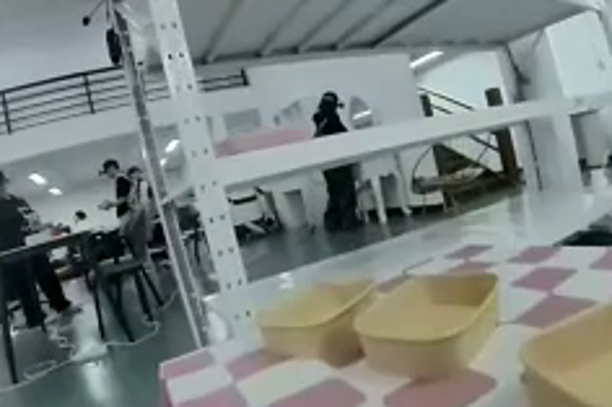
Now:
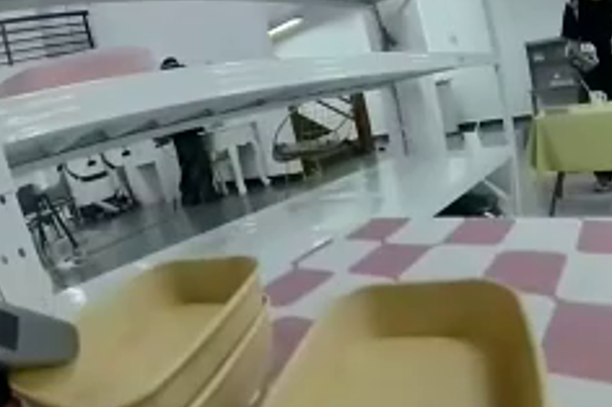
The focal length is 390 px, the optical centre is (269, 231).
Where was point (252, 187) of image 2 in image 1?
[393, 216]
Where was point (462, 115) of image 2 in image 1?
[609, 144]
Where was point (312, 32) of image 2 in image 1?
[453, 63]
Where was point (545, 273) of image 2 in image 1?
[556, 281]
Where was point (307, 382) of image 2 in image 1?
[388, 313]
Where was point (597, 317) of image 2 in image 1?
[567, 303]
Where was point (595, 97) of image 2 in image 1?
out of view
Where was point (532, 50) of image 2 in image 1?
out of view
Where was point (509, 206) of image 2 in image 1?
out of view
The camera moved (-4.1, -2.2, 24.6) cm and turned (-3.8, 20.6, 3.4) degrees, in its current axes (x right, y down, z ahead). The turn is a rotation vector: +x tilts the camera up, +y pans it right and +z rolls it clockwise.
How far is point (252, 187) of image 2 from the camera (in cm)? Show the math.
Match in image 1: (393, 216)
Lens distortion: small
With the camera's turn undone = (393, 216) rotated by (3.8, -20.6, -3.4) degrees = (247, 188)
Shift in x = 247 - 252 = -5 px, too small to triangulate
Depth by eye ≈ 407.4 cm
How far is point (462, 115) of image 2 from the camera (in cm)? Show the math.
Match in image 1: (609, 144)
Lens distortion: too large to triangulate
Depth by eye ≈ 438.3 cm
